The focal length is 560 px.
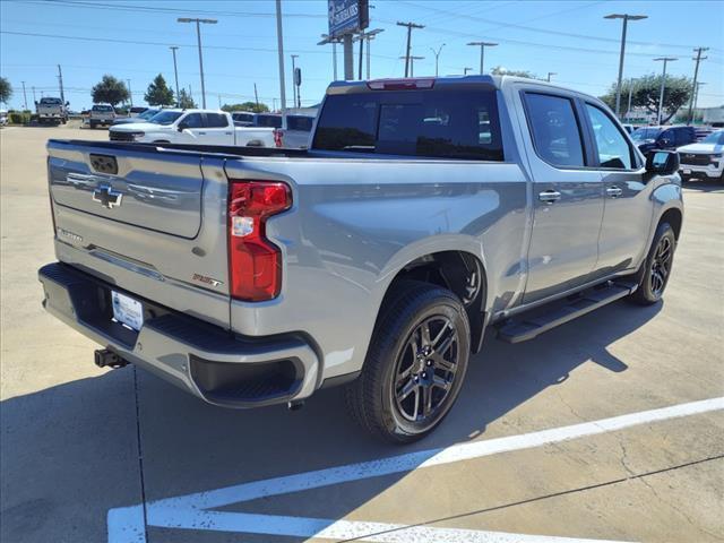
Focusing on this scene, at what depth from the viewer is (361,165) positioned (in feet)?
8.18

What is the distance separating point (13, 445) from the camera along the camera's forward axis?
10.1 ft

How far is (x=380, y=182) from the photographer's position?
255 centimetres

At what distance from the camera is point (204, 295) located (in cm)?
231

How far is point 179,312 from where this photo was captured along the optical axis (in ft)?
8.12

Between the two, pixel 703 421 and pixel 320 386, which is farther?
pixel 703 421

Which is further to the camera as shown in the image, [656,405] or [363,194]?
[656,405]

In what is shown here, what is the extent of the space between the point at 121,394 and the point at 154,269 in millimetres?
1541

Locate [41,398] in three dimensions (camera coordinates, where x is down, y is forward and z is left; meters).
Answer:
(0.81, 3.57, 2.04)

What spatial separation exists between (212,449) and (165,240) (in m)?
1.31

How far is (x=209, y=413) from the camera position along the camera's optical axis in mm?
3467

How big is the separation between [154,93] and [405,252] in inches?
3098

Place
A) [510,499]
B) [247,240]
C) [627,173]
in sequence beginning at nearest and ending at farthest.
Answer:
1. [247,240]
2. [510,499]
3. [627,173]

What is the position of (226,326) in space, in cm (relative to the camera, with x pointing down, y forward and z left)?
(22, 226, 54)

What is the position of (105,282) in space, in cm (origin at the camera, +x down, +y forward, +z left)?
(6, 293, 133)

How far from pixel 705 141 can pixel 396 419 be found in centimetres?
2025

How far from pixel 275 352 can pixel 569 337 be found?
3445 mm

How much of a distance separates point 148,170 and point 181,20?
42180 millimetres

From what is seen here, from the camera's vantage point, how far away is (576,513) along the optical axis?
2660mm

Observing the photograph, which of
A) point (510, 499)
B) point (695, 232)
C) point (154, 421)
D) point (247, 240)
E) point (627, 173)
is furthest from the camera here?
point (695, 232)

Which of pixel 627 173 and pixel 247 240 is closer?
pixel 247 240

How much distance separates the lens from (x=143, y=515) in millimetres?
2572

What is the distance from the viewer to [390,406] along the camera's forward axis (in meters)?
2.91
